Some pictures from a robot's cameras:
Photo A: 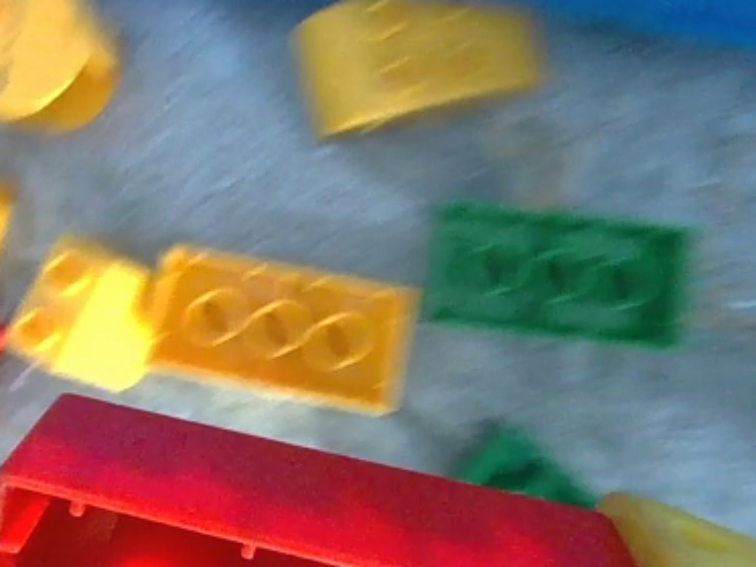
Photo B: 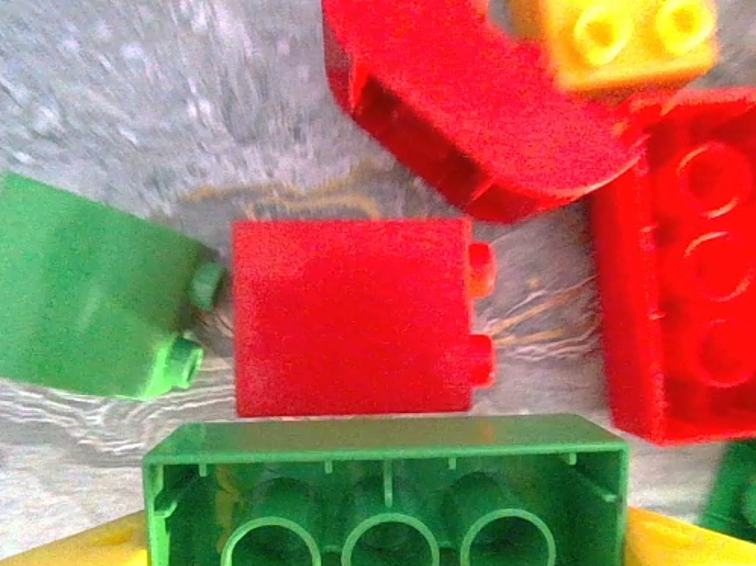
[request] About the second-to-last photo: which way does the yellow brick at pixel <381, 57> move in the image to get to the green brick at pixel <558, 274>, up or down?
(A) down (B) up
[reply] (A)
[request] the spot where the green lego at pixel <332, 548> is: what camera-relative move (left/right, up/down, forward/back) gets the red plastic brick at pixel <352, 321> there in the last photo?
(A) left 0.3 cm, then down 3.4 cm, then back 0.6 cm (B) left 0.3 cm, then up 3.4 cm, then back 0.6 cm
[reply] (A)
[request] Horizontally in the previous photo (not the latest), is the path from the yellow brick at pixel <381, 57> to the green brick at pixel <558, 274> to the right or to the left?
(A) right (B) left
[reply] (A)
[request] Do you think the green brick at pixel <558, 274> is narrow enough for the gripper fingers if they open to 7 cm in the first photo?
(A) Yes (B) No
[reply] (A)
